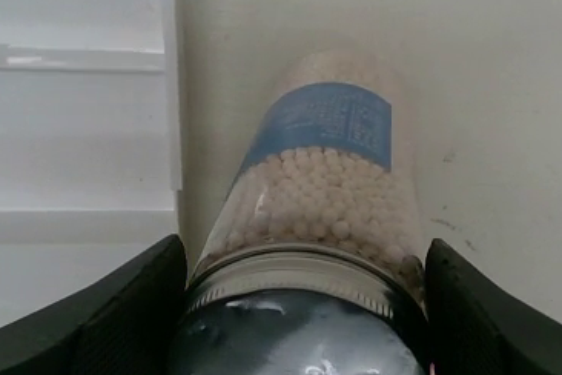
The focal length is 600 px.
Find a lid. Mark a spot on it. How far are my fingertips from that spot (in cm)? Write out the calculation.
Where the fingertips would meet: pixel (305, 253), depth ~ 14.9 cm
Lid: pixel (297, 368), depth ~ 11.9 cm
Forward = object depth - fingertip depth = 11.9 - 14.9 = -3.0 cm
Right of the fingertips ~ 0.0 cm
Down from the fingertips ~ 1.9 cm
Distance = sqrt(forward**2 + right**2 + down**2) = sqrt((-3.0)**2 + 0.0**2 + 1.9**2) = 3.6 cm
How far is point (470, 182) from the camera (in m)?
0.31
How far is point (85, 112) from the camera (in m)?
0.27
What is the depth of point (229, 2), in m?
0.26
